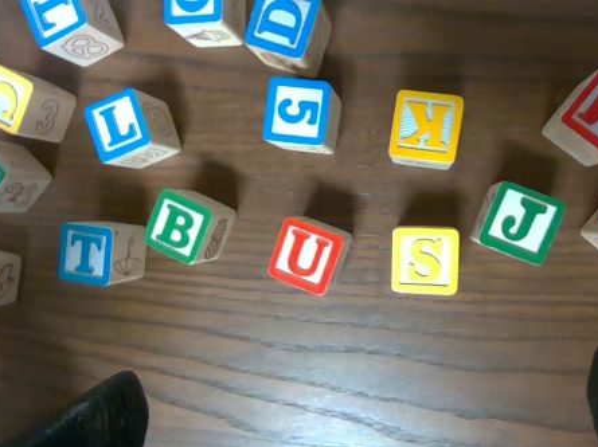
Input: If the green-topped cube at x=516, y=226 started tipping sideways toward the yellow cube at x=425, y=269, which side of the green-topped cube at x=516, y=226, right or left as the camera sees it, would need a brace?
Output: Left.
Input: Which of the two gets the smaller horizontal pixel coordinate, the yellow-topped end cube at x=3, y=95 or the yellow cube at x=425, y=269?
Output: The yellow-topped end cube.
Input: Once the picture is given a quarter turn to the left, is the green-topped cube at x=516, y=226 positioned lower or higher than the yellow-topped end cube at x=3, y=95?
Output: Higher.
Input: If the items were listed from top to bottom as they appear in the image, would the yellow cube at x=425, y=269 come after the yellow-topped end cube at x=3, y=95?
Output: Yes.
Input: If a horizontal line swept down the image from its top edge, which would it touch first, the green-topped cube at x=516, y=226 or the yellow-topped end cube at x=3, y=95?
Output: The yellow-topped end cube.
